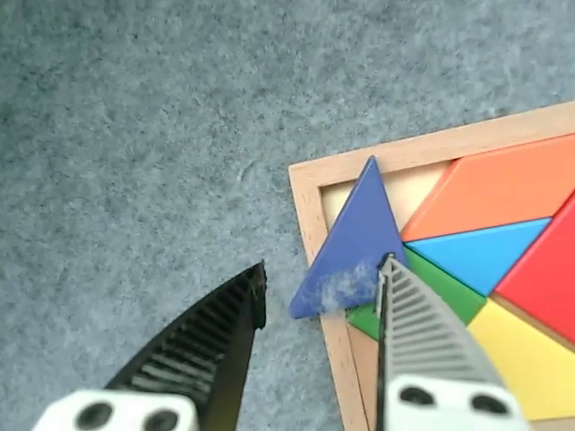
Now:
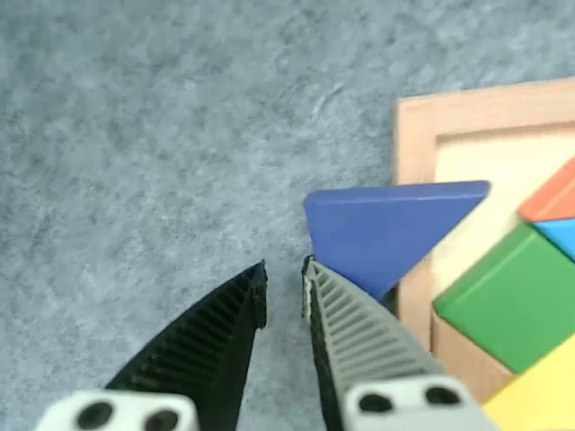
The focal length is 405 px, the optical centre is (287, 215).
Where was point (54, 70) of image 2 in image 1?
[68, 168]
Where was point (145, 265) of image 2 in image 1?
[134, 301]
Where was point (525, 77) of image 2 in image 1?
[380, 141]
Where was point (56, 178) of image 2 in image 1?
[71, 240]
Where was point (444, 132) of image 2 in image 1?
[325, 183]
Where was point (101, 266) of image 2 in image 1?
[103, 304]
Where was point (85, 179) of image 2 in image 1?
[90, 239]
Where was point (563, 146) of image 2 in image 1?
[417, 188]
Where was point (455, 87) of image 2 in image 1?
[333, 153]
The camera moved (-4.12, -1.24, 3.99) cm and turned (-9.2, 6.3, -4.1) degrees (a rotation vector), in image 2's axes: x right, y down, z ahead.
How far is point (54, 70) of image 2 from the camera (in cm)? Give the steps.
Same point in image 1: (68, 168)
Lens distortion: small
Corrected for the turn = (68, 168) rotated by (9.2, -6.3, 4.1) degrees = (4, 75)
Parallax in x = 4 - 54 = -50 px
Pixels from centre = 4 - 287 = -283 px
Depth = (focal length · move right - pixels from centre · move ahead) / parallax = (405 · (-4.12) - (-283) · 3.99) / (-50) = (-1668.6 - (-1129.17)) / (-50) = -539.43 / (-50) = 10.8 cm
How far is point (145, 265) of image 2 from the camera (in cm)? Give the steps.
Same point in image 1: (134, 301)
Lens distortion: small
Corrected for the turn = (134, 301) rotated by (9.2, -6.3, 4.1) degrees = (81, 224)
Parallax in x = 81 - 145 = -64 px
Pixels from centre = 81 - 287 = -206 px
Depth = (focal length · move right - pixels from centre · move ahead) / parallax = (405 · (-4.12) - (-206) · 3.99) / (-64) = (-1668.6 - (-821.94)) / (-64) = -846.66 / (-64) = 13.2 cm
